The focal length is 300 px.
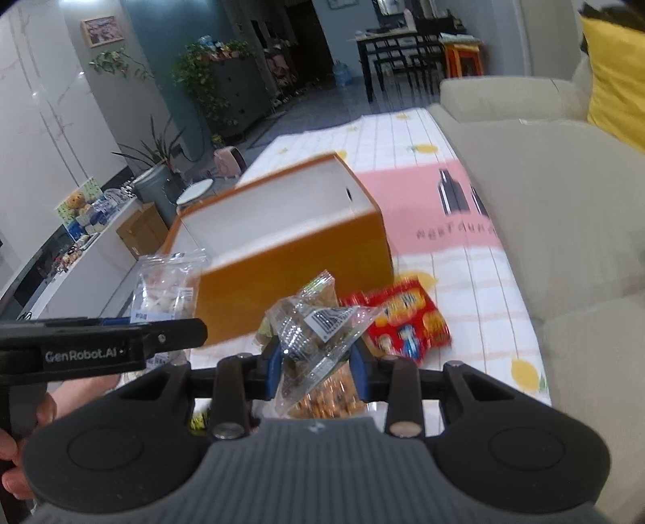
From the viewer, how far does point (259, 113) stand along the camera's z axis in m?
3.289

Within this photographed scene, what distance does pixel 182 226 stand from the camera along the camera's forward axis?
0.485 meters

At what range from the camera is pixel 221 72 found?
2524 mm

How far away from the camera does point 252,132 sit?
317.0cm

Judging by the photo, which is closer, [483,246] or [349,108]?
[483,246]

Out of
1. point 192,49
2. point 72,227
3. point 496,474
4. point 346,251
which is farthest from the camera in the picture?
point 192,49

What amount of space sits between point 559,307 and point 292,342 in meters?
0.342

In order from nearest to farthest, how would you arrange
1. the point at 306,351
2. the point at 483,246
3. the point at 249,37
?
1. the point at 306,351
2. the point at 483,246
3. the point at 249,37

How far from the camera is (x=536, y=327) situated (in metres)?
0.281

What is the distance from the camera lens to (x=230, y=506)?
0.116ft

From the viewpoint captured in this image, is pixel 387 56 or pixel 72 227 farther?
pixel 387 56

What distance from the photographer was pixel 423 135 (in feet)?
2.358

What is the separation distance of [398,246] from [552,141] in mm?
548

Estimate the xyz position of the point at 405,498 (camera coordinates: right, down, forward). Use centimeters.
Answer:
(1.4, 3.6, 3.7)

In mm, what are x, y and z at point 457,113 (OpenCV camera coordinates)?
(448, -511, 799)

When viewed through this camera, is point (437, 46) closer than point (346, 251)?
No

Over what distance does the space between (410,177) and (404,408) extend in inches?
22.61

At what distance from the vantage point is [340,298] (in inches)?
14.74

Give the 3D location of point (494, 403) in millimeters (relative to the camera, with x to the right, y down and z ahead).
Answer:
(44, 32, 60)

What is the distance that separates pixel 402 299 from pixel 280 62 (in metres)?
5.402

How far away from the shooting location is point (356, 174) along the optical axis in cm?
63.9

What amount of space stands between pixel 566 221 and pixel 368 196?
0.337m

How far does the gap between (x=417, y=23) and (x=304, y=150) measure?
257.3 cm
